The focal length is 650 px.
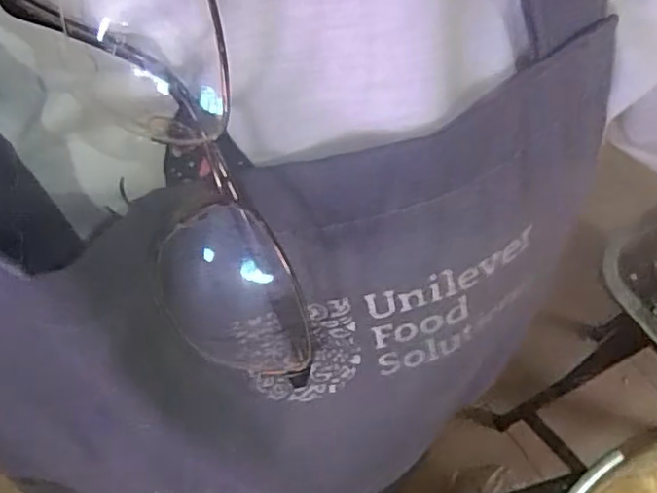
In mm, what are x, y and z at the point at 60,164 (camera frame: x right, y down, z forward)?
(-72, -22, 168)

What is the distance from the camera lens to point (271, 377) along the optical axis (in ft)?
0.667

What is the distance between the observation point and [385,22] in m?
0.155

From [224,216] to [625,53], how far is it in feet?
0.390

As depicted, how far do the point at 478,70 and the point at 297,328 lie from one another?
3.46 inches

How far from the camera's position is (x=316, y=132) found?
6.75 inches

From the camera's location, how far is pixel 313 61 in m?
0.166

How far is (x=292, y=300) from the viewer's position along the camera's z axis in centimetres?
19.0

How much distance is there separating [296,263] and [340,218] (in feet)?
0.062

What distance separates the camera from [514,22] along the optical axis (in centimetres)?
16.7

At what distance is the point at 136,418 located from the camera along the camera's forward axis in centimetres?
17.4

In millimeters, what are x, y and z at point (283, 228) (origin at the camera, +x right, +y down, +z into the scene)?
(-13, -5, 177)

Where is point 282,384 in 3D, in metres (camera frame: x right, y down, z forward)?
(-0.016, 0.044, 0.205)

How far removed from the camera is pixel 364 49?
16.0 centimetres

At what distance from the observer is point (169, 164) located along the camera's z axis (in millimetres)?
172
